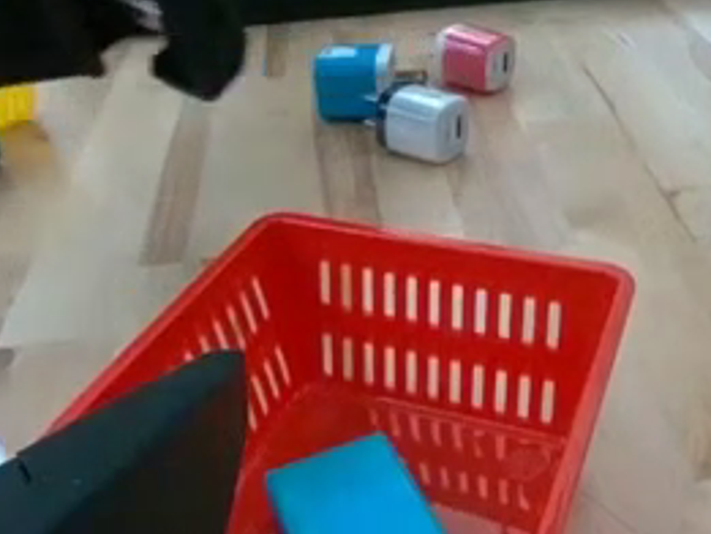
- point (222, 410) camera range: 9.8cm
- point (505, 241) range from camera: 35.1cm
- distance from point (644, 519) to point (445, 317): 7.7cm
- point (153, 309) camera depth: 33.5cm
